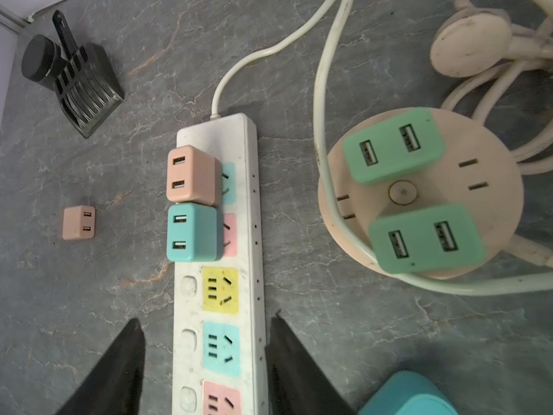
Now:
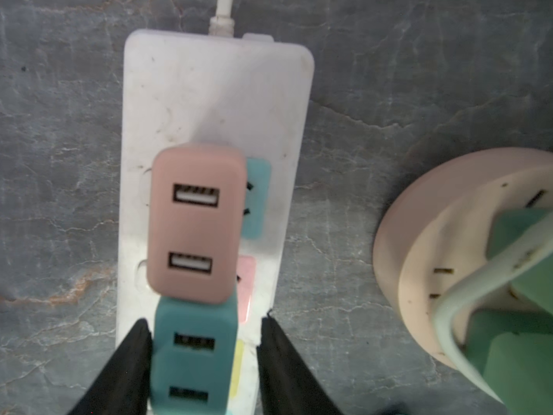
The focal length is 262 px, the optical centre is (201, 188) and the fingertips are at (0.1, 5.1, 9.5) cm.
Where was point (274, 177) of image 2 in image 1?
[236, 169]
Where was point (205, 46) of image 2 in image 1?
[203, 125]
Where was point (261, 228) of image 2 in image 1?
[235, 196]
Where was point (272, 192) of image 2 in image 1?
[237, 176]
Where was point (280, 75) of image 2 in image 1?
[232, 127]
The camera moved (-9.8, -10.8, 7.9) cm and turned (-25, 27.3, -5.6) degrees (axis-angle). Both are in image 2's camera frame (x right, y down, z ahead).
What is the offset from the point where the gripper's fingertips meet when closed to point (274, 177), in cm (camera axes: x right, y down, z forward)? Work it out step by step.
Match in image 1: (236, 169)
Lens distortion: small
With the camera's turn undone = (236, 169) rotated by (25, -27.3, 5.6) degrees = (110, 32)
Disparity in x = 110 - 274 = -164 px
Pixels from centre = 110 - 201 = -91 px
Depth = (focal length * move right - pixels from centre * move ahead) / disparity = (262 * (-9.8) - (-91) * 7.9) / (-164) = (-2567.6 - (-718.9)) / (-164) = -1848.7 / (-164) = 11.3 cm
Right of the camera = (x - centre x) * depth / focal length = (274 - 201) * 11.3 / 262 = 3.1 cm
Down from the camera = (y - centre y) * depth / focal length = (177 - 188) * 11.3 / 262 = -0.5 cm
From the fingertips = (right, down, depth) - fingertips = (3.1, -0.5, 11.3) - (0.1, 5.1, 9.5) = (3.0, -5.6, 1.8) cm
Between the fingers? no
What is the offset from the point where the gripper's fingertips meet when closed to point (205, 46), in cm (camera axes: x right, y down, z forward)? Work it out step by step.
Match in image 1: (203, 125)
Lens distortion: small
With the camera's turn undone = (203, 125) rotated by (25, -27.3, 5.6) degrees = (64, -50)
Disparity in x = 64 - 205 = -141 px
Pixels from centre = 64 - 201 = -137 px
Depth = (focal length * move right - pixels from centre * move ahead) / disparity = (262 * (-9.8) - (-137) * 7.9) / (-141) = (-2567.6 - (-1082.3)) / (-141) = -1485.3 / (-141) = 10.5 cm
Right of the camera ≈ 0.1 cm
Down from the camera ≈ -5.3 cm
From the fingertips = (right, down, depth) - fingertips = (0.1, -5.3, 10.5) - (0.1, 5.1, 9.5) = (0.0, -10.4, 1.0) cm
Between the fingers? no
